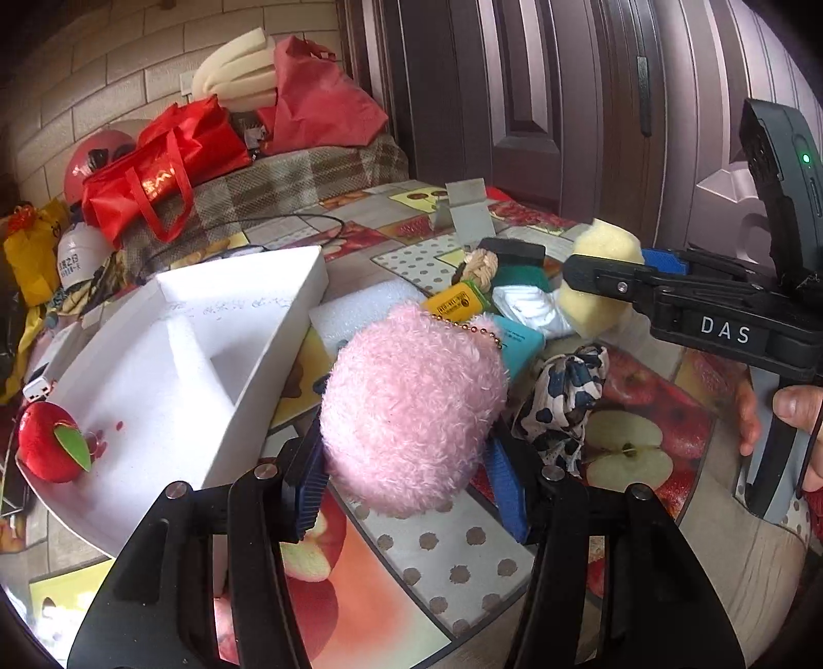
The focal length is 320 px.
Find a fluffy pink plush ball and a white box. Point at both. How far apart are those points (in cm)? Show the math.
Fluffy pink plush ball: pixel (412, 406), depth ~ 8.5 cm
White box: pixel (288, 314), depth ~ 20.7 cm
Offset across the image ~ 9.0 cm
Depth offset = 20.7 - 8.5 = 12.2 cm
Distance = sqrt(offset across the image**2 + depth offset**2) = sqrt(9.0**2 + 12.2**2) = 15.2 cm
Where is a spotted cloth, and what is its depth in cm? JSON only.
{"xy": [566, 401], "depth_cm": 12.0}
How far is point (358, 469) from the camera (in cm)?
8.3
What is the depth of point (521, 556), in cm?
10.9
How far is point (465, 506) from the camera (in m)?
0.133
